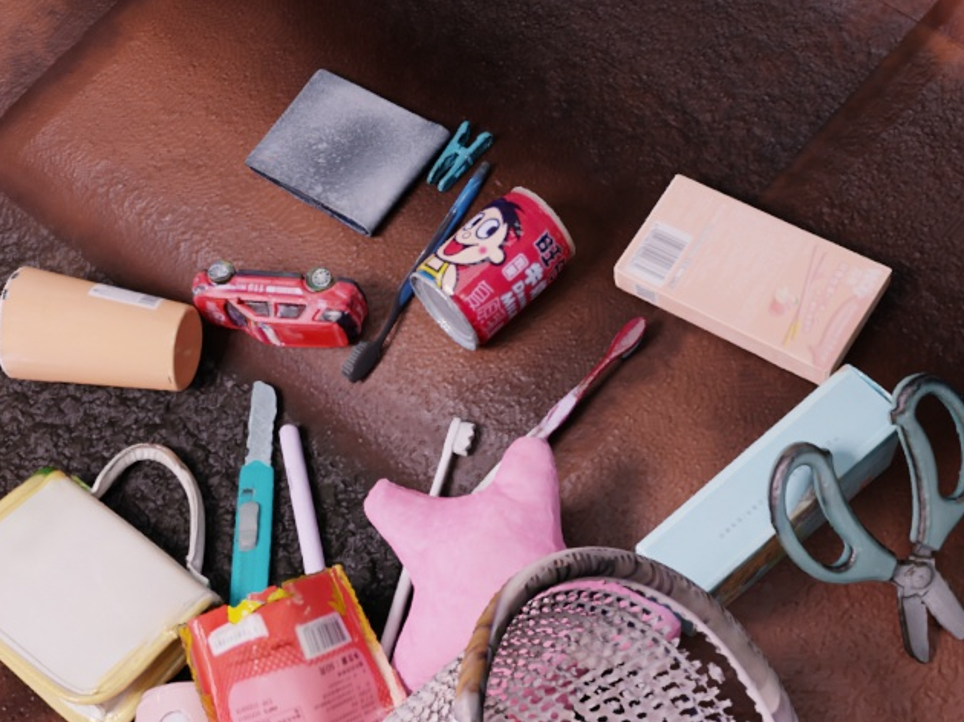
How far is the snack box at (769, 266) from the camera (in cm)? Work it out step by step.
Endpoints: (644, 221), (862, 327)
Actual size ≈ 15.8 cm
Size in pixels = √((862 − 644)² + (327 − 221)²) = 242 px
Focal length ≈ 1400 px
Distance from the camera = focal length × actual size / size in pixels = 1400 × 15.8 / 242 = 91.4 cm
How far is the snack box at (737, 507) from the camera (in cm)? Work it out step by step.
Endpoints: (682, 574), (891, 394)
Actual size ≈ 16.5 cm
Size in pixels = √((891 − 682)² + (574 − 394)²) = 276 px
Distance from the camera = focal length × actual size / size in pixels = 1400 × 16.5 / 276 = 83.7 cm
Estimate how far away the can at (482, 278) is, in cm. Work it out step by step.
Endpoints: (434, 320), (553, 210)
Actual size ≈ 10.7 cm
Size in pixels = √((553 − 434)² + (320 − 210)²) = 162 px
Distance from the camera = focal length × actual size / size in pixels = 1400 × 10.7 / 162 = 92.5 cm
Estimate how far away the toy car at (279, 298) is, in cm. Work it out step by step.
Endpoints: (193, 299), (367, 312)
Actual size ≈ 11.8 cm
Size in pixels = √((367 − 193)² + (312 − 299)²) = 174 px
Distance from the camera = focal length × actual size / size in pixels = 1400 × 11.8 / 174 = 94.9 cm
